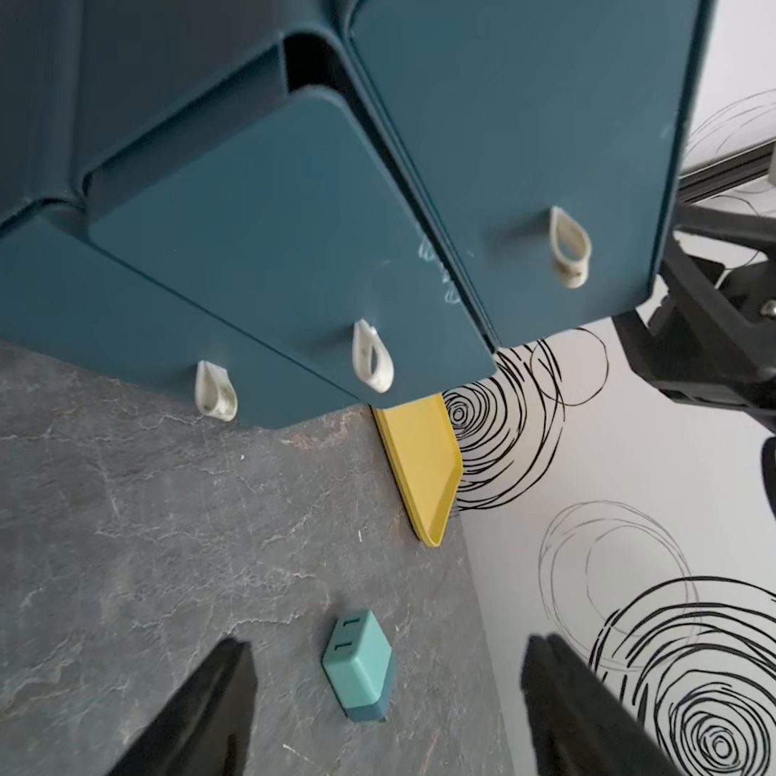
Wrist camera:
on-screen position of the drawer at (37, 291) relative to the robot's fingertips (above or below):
above
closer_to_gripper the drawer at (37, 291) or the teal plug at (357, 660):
the drawer
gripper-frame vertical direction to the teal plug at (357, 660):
down
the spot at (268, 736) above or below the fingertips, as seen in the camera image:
below
